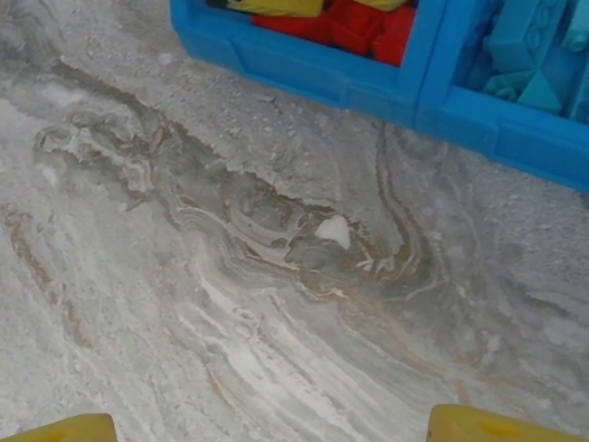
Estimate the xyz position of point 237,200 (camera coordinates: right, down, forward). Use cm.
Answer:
(-3.6, -1.2, 31.7)

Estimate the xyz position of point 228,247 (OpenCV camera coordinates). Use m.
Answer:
(-0.040, 0.016, 0.307)

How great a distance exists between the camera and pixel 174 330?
0.294 m

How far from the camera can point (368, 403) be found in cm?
26.6

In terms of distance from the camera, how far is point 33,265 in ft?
1.054

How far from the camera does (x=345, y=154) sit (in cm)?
31.7

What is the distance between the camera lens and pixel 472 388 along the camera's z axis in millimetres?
262

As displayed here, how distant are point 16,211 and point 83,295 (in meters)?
0.084

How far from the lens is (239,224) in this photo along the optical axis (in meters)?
0.311

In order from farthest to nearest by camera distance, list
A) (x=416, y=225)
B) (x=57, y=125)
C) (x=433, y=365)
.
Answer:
(x=57, y=125)
(x=416, y=225)
(x=433, y=365)

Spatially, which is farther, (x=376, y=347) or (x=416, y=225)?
(x=416, y=225)

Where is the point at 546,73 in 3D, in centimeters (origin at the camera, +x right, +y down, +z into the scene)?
(14.2, -8.3, 29.7)

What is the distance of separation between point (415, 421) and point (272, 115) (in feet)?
0.665

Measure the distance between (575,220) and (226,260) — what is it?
0.196 m

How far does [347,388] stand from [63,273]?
19.1 centimetres

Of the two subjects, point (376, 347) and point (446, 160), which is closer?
point (376, 347)

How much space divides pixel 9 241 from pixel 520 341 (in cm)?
31.9

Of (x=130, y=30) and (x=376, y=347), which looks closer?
(x=376, y=347)

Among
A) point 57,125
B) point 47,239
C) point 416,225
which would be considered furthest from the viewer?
point 57,125

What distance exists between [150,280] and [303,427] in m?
0.126

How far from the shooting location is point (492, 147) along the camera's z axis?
270mm

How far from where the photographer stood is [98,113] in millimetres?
355

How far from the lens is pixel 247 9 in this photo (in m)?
0.278
